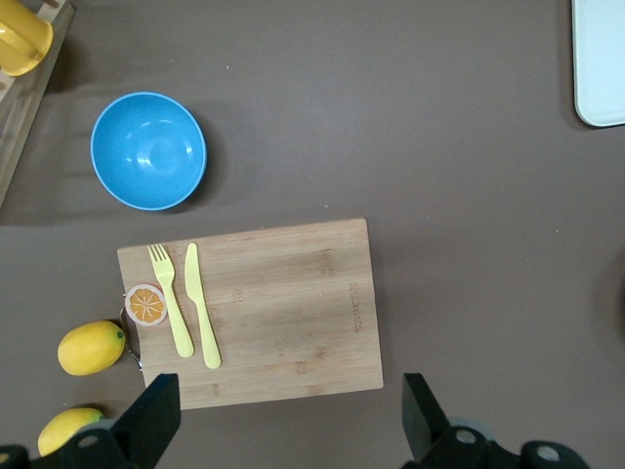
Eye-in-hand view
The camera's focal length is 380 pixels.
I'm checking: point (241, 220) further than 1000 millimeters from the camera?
no
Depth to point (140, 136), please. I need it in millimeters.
469
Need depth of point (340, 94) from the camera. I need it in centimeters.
48
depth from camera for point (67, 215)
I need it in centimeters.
50
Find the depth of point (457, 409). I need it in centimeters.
54
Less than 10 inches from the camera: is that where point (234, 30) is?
no
